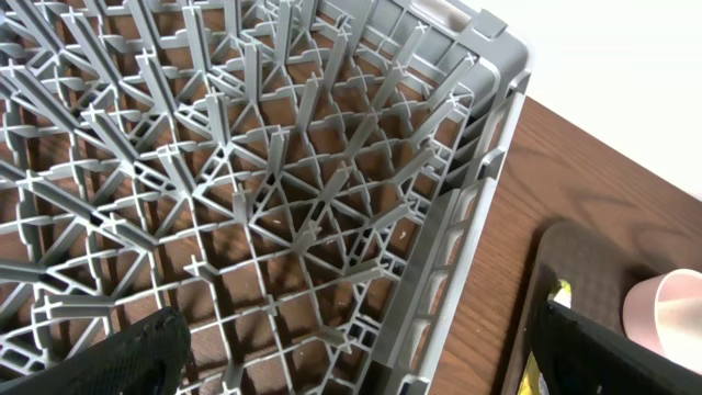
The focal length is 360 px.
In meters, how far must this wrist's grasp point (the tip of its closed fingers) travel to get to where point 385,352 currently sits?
0.209

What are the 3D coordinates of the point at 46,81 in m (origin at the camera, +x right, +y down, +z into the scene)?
(-0.251, -0.095, 0.288)

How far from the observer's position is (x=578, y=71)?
40.1 cm

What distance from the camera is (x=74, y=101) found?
29.8 cm

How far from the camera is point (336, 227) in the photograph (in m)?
0.324

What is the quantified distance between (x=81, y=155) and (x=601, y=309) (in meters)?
0.532

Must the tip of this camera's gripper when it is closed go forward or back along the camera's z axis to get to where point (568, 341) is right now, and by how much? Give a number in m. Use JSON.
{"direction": "back", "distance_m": 0.020}

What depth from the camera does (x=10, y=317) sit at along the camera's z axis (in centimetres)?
25.0

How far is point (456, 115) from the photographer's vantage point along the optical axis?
0.401 metres

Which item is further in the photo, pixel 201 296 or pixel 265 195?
pixel 265 195

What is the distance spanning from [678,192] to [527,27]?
32.8 centimetres

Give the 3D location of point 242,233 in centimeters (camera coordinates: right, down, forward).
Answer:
(-9.6, 3.1, 31.0)

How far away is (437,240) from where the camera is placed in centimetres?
30.9

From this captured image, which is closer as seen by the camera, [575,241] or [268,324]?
[268,324]

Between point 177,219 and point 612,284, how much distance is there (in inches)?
18.21

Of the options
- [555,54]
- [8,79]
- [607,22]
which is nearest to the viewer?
[8,79]

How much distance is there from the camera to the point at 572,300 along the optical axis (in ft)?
1.253

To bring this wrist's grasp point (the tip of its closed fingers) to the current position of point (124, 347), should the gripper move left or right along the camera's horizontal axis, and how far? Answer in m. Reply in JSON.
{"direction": "left", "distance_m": 0.046}

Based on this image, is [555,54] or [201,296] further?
[555,54]

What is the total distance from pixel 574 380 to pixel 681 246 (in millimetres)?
537

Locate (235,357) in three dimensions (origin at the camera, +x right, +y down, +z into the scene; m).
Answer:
(-0.094, 0.127, 0.282)

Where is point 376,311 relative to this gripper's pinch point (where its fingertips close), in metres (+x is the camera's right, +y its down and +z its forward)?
(0.022, 0.068, 0.227)

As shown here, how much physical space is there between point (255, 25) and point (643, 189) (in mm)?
523

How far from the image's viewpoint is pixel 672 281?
37.0 centimetres

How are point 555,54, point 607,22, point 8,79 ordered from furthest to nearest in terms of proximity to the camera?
point 555,54, point 607,22, point 8,79

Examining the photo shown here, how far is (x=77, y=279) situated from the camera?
26.5cm

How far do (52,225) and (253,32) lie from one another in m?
0.244
